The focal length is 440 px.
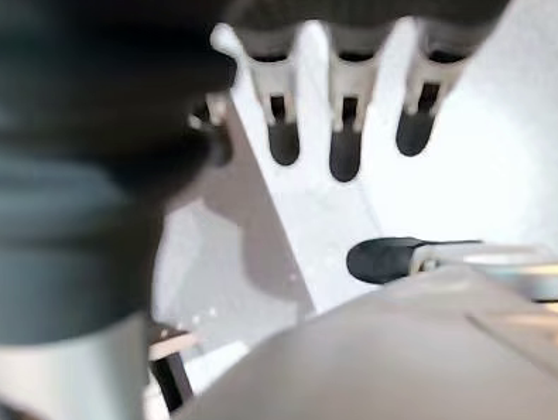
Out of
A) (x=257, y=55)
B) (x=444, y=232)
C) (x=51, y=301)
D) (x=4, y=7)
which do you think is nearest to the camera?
(x=4, y=7)

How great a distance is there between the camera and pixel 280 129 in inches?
7.31

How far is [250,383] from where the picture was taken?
133 millimetres

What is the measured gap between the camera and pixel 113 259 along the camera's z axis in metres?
0.068

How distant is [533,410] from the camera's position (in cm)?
13.2

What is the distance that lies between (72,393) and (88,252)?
0.029 meters

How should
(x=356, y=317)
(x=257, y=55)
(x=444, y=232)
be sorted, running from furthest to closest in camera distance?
(x=444, y=232)
(x=356, y=317)
(x=257, y=55)

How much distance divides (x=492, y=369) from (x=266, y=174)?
61.5cm

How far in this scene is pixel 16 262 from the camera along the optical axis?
6.2 cm

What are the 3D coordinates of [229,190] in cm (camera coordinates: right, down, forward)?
(-8.4, -3.2, 77.2)

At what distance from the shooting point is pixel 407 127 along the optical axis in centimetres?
18.4

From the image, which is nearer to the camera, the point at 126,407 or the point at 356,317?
the point at 126,407

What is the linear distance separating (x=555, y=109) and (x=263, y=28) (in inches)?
25.90

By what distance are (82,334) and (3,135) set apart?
34 millimetres

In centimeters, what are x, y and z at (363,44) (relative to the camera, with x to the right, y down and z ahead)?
(2.5, -4.9, 14.2)

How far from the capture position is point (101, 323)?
7.2 centimetres

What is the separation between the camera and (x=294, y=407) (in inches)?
4.66

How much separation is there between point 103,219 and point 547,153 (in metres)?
0.696

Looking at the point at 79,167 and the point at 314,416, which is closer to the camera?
the point at 79,167

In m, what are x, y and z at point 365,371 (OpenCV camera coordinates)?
(0.029, 0.054, 0.143)

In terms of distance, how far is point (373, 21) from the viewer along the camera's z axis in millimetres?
92

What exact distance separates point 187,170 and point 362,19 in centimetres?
4.8
